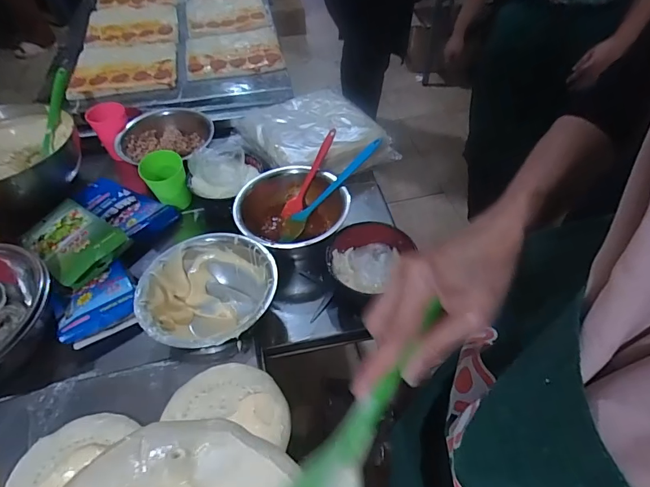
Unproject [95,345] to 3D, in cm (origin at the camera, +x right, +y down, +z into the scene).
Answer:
(-33.6, 14.9, 61.8)

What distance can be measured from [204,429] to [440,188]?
1.829m

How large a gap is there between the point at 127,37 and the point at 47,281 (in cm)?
86.1

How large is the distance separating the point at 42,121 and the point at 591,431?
1020 mm

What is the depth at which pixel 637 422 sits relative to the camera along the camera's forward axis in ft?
0.493

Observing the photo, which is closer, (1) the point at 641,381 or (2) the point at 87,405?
(1) the point at 641,381

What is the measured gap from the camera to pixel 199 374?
524mm

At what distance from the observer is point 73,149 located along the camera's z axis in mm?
831

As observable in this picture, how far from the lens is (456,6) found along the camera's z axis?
2.472m

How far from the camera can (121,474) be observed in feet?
0.760

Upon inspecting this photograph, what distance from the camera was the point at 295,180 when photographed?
778 mm

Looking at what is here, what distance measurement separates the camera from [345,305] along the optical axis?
2.077 ft

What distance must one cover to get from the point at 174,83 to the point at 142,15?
557 mm

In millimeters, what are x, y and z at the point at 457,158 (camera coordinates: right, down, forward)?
(692, -444, 2097)

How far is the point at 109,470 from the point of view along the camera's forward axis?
0.233 m

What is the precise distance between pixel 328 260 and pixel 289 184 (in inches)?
8.16

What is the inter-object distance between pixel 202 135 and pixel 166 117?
0.084 m

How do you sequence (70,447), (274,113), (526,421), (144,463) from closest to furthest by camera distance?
(526,421)
(144,463)
(70,447)
(274,113)

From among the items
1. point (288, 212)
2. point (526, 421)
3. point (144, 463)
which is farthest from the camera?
point (288, 212)

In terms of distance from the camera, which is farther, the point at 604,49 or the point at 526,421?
the point at 604,49

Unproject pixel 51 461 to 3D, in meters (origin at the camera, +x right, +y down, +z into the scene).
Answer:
(-0.297, 0.237, 0.462)

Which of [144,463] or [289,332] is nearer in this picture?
[144,463]

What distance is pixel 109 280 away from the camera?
0.671 m
